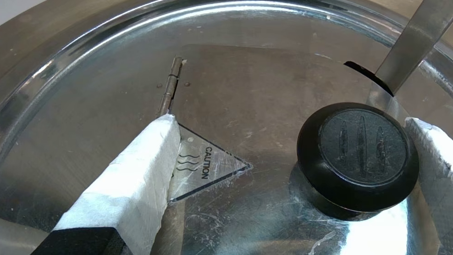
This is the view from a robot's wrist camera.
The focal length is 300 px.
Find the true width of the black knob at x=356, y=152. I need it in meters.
0.042
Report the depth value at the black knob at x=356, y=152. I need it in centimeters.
10.9
